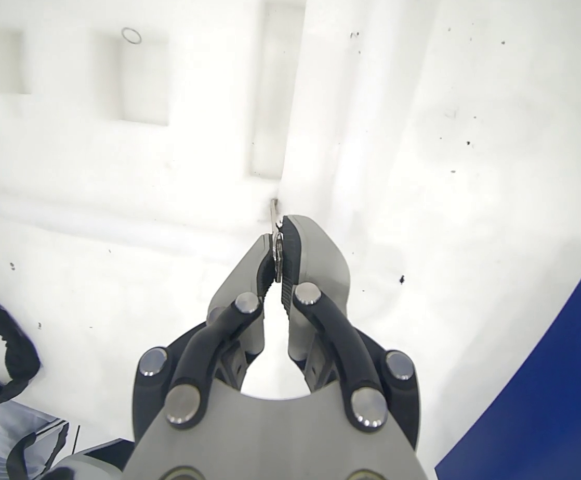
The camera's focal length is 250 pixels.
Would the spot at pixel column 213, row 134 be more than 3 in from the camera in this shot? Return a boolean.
True
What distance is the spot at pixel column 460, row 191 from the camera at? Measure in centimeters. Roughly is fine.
18
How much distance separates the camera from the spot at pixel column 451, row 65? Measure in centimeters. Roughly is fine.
15
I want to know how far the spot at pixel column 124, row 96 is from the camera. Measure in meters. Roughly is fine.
0.14
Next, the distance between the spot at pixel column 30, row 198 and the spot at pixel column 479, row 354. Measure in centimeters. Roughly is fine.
41
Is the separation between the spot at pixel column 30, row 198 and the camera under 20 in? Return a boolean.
True
